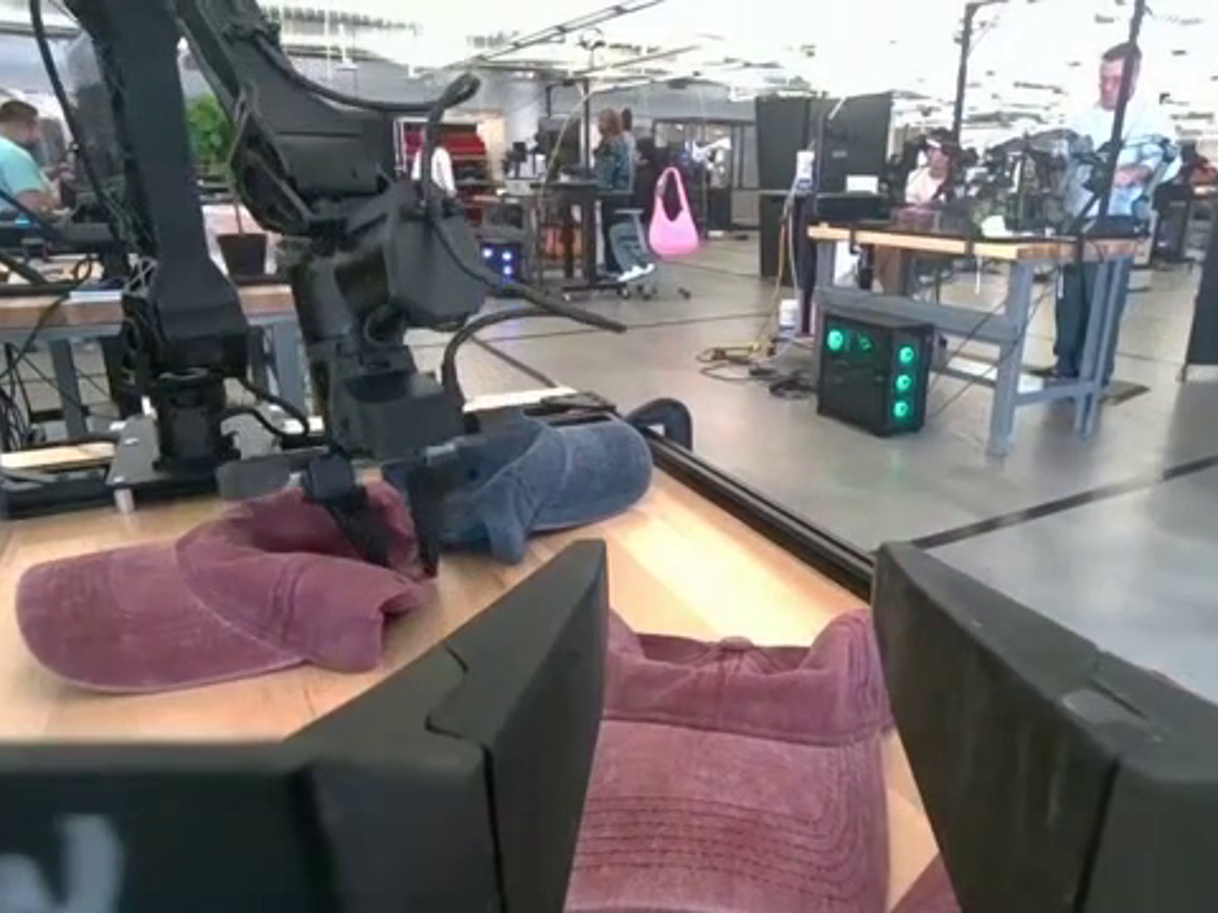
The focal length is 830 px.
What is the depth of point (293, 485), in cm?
46.9
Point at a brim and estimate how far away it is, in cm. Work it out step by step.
Position in the image: (123, 635)
Endpoints: (148, 545), (166, 689)
Size in pixels = sqrt((166 - 148)^2 + (689 - 545)^2) = 145 px
True size: about 7.6 cm
Depth = focal length * true size / size in pixels = 830 * 7.6 / 145 = 43.5 cm
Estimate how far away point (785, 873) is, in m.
0.263
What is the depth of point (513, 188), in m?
5.483
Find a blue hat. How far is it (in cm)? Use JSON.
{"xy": [556, 478], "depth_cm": 61.4}
